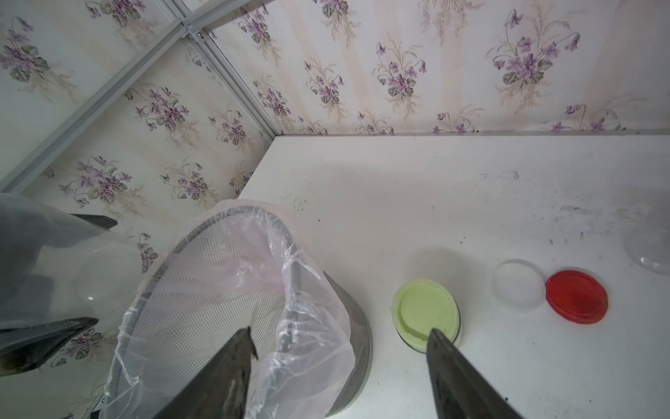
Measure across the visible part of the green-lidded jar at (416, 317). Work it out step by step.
Real size ~ 8.0 cm
Edge pixels: (394, 326), (456, 302)
Apparent size = sqrt((456 - 394)**2 + (326 - 302)**2) = 66 px
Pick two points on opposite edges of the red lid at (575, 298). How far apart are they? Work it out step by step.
Real size ~ 6.6 cm
Edge pixels: (568, 320), (585, 273)
Apparent size = sqrt((585 - 568)**2 + (320 - 273)**2) = 50 px
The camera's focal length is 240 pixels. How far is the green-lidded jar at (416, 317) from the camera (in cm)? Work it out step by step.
Depth = focal length * real size / apparent size = 240 * 8.0 / 66 = 29.1 cm
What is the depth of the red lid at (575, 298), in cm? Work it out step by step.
Depth = focal length * real size / apparent size = 240 * 6.6 / 50 = 31.7 cm
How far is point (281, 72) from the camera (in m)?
0.68
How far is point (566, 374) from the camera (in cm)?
29.3
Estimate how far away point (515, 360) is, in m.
0.32
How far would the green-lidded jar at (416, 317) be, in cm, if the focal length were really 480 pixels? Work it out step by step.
Depth = focal length * real size / apparent size = 480 * 8.0 / 66 = 58.2 cm
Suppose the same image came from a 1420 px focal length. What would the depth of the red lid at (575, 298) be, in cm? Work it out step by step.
Depth = focal length * real size / apparent size = 1420 * 6.6 / 50 = 187.4 cm
